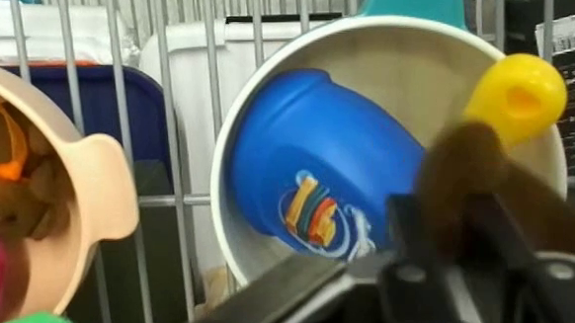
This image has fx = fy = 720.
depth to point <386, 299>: 11.5 centimeters.
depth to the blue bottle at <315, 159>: 24.2 centimeters.
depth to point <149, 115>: 65.9 centimeters.
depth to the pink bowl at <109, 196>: 26.2 centimeters.
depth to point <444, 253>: 14.8 centimeters.
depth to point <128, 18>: 99.1 centimeters.
